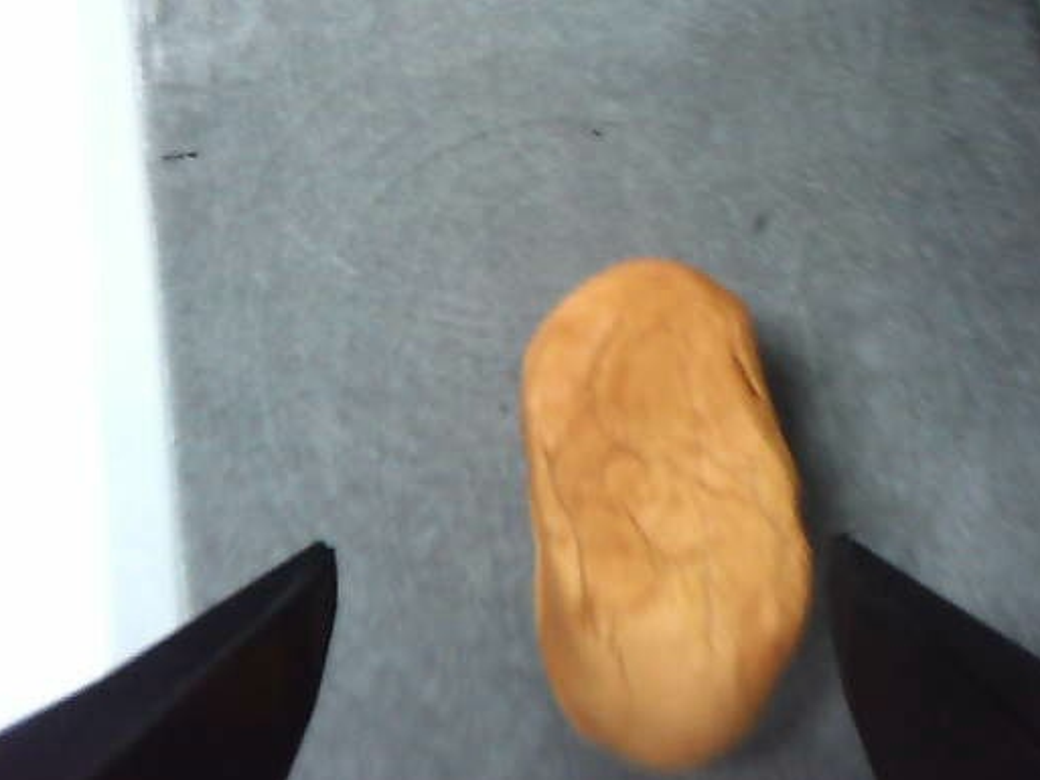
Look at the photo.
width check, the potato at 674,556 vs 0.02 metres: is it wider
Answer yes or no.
Yes
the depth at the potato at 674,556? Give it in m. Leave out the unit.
0.153
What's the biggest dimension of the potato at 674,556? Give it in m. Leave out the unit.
0.089
